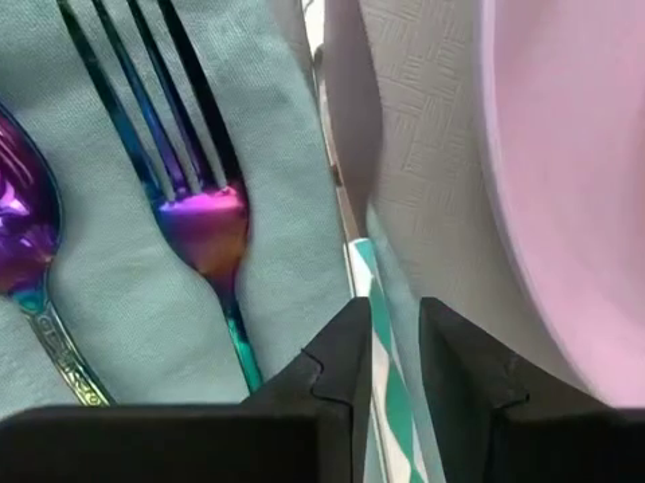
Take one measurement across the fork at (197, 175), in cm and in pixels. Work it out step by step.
Physical size ≈ 2.5 cm
Edges: (147, 199), (236, 158)
Apparent size = √((236 − 147)² + (199 − 158)²) = 98 px
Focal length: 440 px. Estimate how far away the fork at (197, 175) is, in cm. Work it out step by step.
Depth = focal length × physical size / apparent size = 440 × 2.5 / 98 = 11.2 cm
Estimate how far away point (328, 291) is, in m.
0.13
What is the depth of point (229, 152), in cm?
11.4
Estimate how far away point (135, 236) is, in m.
0.12
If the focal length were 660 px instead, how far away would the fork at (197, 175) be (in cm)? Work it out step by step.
Depth = focal length × physical size / apparent size = 660 × 2.5 / 98 = 16.8 cm
